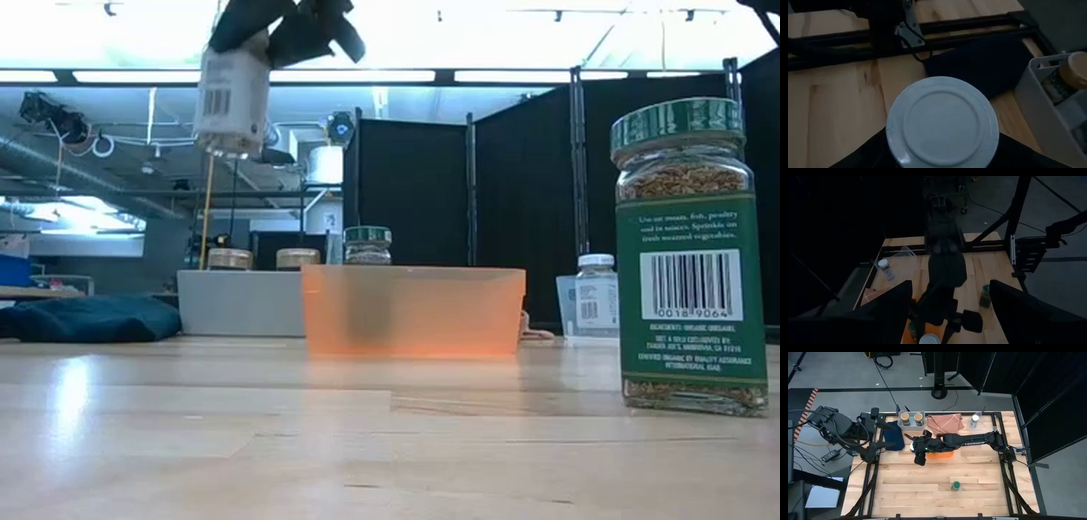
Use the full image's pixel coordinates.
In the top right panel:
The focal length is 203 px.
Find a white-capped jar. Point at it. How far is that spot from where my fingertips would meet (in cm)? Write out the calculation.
Where the fingertips would meet: pixel (941, 132), depth ~ 10.9 cm
White-capped jar: pixel (942, 129), depth ~ 7.9 cm
Forward = object depth - fingertip depth = 7.9 - 10.9 = -3.0 cm
Right of the fingertips ~ -0.3 cm
Down from the fingertips ~ -0.6 cm
Total distance = sqrt(forward**2 + right**2 + down**2) = sqrt((-3.0)**2 + (-0.3)**2 + (-0.6)**2) = 3.1 cm
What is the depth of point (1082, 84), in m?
0.305
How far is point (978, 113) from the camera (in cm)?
8.0
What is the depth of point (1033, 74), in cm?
33.8
